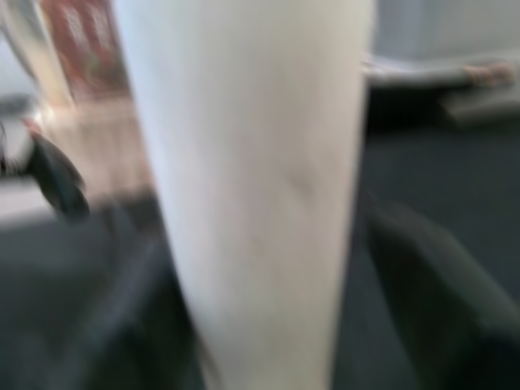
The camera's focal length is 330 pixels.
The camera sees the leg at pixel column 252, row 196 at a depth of 0.056 m.
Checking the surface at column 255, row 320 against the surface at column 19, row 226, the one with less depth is the surface at column 255, row 320.
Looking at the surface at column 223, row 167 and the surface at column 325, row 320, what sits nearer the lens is the surface at column 223, row 167.
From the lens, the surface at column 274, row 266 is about 0.061 m away.
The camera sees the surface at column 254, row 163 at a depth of 0.054 m.
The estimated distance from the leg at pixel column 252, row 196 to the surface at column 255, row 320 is 0.027 m.
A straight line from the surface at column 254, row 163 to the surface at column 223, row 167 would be 0.005 m long.
